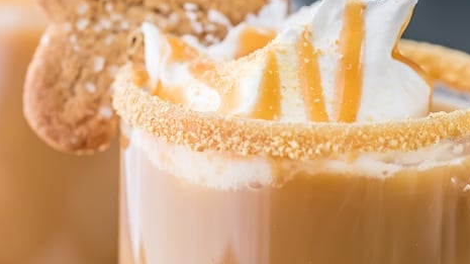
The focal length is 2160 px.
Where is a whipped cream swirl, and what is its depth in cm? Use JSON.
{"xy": [297, 65], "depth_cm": 44.5}
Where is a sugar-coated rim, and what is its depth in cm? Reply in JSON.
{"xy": [332, 133], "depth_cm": 42.9}
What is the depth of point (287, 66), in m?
0.444
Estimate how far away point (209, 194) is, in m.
0.443
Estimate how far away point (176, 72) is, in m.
0.465
